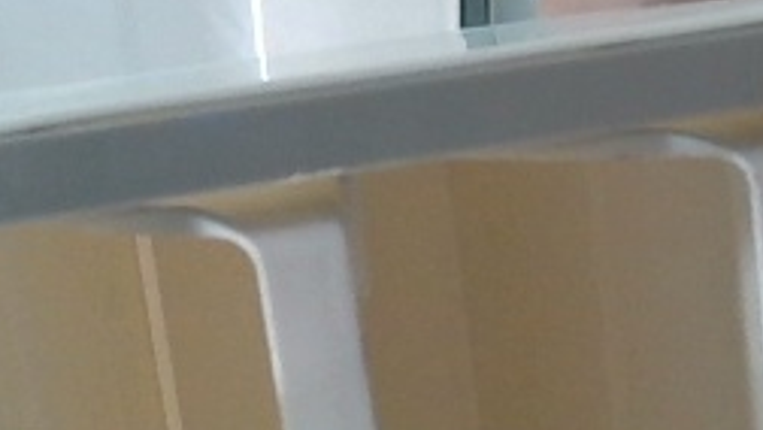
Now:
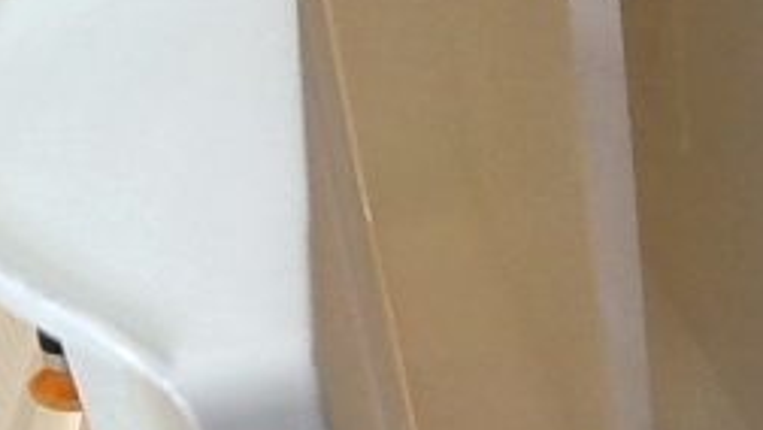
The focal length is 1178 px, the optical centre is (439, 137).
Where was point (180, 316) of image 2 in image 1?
out of view
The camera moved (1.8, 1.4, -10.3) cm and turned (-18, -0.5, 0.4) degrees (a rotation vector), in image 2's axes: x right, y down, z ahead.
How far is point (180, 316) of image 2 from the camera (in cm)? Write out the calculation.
Same point in image 1: out of view, so can't triangulate
Depth by eye ≈ 11.6 cm
